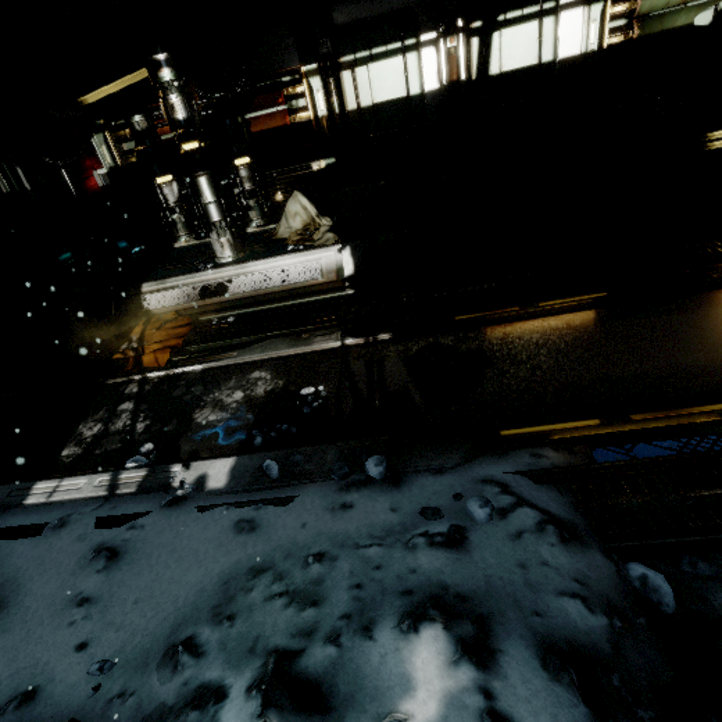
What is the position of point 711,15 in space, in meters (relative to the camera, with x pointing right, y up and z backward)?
(4.63, 4.56, -6.39)

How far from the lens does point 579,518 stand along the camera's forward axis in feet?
7.35

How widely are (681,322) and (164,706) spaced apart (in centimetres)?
416

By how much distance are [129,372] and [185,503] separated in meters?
2.41

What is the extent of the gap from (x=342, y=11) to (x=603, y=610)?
23.7ft

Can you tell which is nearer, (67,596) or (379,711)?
(379,711)

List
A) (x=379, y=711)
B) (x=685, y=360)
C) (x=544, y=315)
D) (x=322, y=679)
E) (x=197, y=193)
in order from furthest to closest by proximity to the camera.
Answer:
(x=197, y=193)
(x=544, y=315)
(x=685, y=360)
(x=322, y=679)
(x=379, y=711)

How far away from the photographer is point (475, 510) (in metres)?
2.24

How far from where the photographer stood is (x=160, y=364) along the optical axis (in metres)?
4.54

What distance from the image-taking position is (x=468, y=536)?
208 cm

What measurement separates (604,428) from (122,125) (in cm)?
777

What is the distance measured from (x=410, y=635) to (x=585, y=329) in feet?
10.2

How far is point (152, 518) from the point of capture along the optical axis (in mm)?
2725

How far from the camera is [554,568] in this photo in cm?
187

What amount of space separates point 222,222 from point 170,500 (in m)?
4.29

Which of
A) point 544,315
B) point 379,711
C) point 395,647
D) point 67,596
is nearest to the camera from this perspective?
point 379,711

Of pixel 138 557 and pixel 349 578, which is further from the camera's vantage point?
pixel 138 557

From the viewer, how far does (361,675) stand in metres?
1.40

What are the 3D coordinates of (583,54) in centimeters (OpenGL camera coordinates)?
(300, 413, -640)

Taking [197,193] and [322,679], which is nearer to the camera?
[322,679]

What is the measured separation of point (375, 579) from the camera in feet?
6.19

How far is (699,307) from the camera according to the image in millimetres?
3809

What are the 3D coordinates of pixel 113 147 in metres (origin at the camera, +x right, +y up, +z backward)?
(-3.90, 3.33, -6.91)
